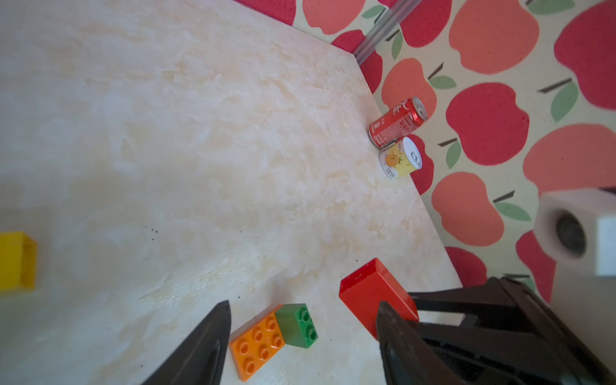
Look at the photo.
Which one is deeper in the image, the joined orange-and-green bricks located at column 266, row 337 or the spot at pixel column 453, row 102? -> the spot at pixel column 453, row 102
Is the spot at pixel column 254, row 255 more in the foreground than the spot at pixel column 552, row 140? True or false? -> true
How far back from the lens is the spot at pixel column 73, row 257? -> approximately 16.2 centimetres
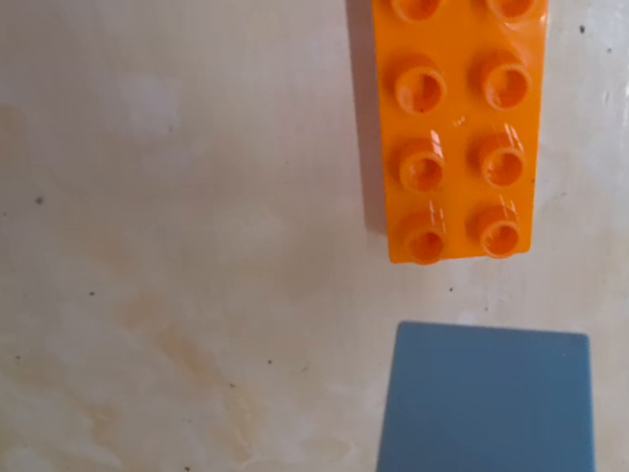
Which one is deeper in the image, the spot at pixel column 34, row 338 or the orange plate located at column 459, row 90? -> the spot at pixel column 34, row 338
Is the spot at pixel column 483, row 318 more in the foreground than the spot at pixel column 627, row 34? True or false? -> false
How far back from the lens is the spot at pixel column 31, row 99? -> approximately 13.8 centimetres
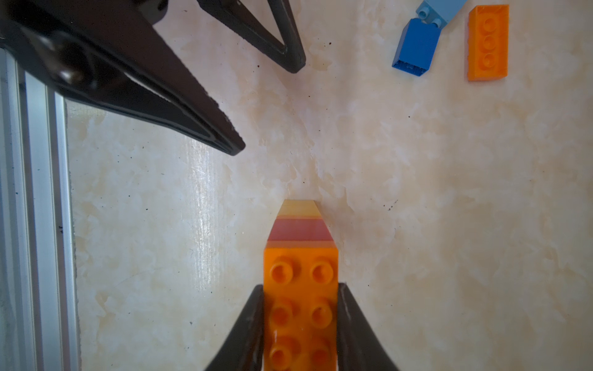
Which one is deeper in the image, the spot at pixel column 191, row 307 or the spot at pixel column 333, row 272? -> the spot at pixel column 191, row 307
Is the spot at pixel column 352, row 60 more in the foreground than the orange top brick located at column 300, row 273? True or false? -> false
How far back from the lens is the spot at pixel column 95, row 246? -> approximately 22.5 centimetres
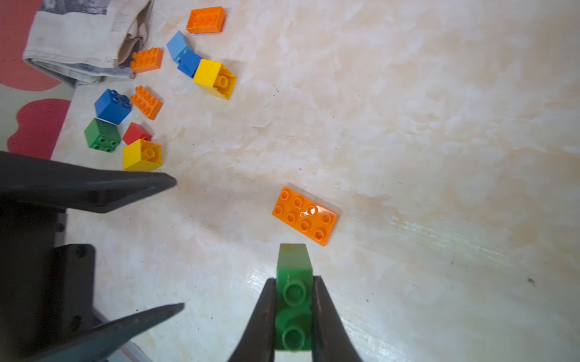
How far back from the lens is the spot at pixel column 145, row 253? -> approximately 28.7 centimetres
